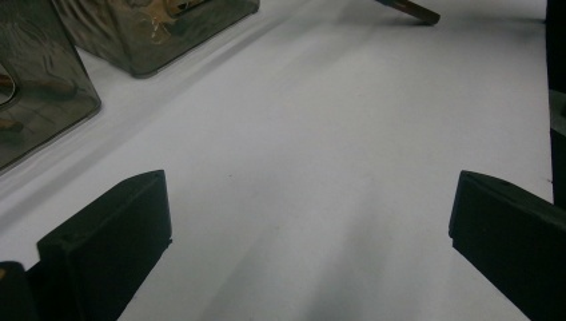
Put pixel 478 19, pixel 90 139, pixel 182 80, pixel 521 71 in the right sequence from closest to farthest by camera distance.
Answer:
1. pixel 90 139
2. pixel 182 80
3. pixel 521 71
4. pixel 478 19

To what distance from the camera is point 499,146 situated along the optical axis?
0.194 metres

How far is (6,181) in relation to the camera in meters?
0.146

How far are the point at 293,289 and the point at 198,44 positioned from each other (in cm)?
19.8

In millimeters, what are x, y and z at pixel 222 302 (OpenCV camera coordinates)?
(-25, 59, 120)

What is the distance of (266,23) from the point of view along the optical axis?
27.2cm

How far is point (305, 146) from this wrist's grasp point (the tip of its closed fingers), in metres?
0.067

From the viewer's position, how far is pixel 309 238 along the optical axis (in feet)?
0.464

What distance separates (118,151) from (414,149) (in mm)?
180

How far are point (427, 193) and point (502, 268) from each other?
0.324 feet

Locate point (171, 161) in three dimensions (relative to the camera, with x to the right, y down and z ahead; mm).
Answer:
(-63, 0, 163)

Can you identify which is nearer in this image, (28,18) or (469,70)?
(28,18)

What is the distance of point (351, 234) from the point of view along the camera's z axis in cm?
14.5

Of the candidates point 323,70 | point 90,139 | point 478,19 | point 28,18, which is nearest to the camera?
point 28,18

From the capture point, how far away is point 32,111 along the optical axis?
5.80 inches

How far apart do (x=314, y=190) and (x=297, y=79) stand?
10.0 centimetres

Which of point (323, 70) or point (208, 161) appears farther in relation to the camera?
point (323, 70)

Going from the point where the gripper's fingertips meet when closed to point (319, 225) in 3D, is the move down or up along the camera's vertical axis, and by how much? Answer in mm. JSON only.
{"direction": "down", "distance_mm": 25}

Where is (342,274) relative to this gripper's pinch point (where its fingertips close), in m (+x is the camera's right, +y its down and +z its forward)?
(0.018, 0.045, 0.018)

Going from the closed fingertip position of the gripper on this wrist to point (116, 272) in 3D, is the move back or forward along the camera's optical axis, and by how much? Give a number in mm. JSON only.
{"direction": "back", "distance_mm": 51}

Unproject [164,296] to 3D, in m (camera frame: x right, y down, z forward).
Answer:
(-0.049, 0.056, 0.120)

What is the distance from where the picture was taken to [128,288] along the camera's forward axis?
67 millimetres

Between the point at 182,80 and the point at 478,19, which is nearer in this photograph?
the point at 182,80

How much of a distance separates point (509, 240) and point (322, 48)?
21.9 centimetres

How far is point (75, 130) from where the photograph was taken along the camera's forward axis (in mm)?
170

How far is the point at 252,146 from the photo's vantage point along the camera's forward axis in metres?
0.175

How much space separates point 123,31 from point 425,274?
0.217 m
